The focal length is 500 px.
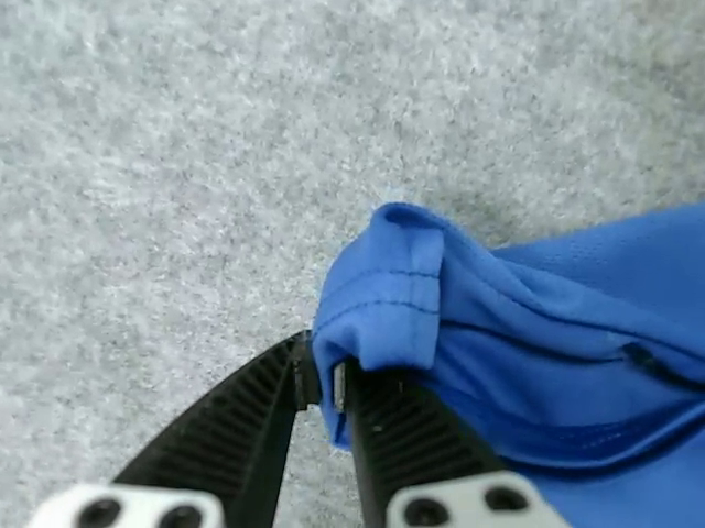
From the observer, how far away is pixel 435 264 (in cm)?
11.5

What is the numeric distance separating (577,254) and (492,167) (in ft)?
0.10

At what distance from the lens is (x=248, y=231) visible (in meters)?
0.14

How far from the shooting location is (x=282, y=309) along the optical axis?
0.14 metres

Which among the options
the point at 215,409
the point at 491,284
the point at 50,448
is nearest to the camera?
the point at 215,409

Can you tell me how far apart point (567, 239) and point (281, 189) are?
7.5 cm

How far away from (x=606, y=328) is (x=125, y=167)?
134 millimetres

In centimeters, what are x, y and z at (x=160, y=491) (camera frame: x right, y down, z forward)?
(-2.7, 3.5, 7.7)

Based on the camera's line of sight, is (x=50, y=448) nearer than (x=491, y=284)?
No

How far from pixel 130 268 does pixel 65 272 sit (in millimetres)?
21

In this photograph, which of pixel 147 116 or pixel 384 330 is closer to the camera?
pixel 384 330

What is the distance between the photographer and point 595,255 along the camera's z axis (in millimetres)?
122

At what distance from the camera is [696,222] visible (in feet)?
0.38

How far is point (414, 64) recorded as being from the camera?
0.13m

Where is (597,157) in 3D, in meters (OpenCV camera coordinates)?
(0.065, -0.026, 0.127)

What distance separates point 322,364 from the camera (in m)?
0.12

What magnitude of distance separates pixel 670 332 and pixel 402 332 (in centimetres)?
6.6

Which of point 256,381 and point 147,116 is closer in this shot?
point 256,381

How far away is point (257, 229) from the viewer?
14.1 centimetres

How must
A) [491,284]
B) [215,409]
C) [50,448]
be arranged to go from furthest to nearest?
[50,448] → [491,284] → [215,409]

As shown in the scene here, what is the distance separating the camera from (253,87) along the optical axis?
0.439 feet

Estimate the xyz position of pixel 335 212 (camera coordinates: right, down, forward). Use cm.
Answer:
(-0.1, -1.3, 13.7)

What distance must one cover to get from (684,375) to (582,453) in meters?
0.03
